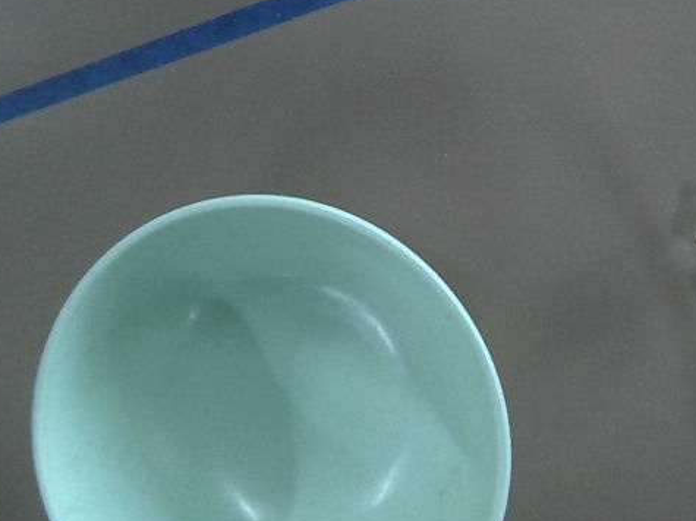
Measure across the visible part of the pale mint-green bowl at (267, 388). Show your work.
Physical span: about 13.2 cm
Edge pixels: (38, 379), (497, 379)
Span in pixels = 497 - 38 = 459 px
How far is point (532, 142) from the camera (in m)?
0.226
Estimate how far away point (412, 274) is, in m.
0.191
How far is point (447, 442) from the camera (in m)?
0.218
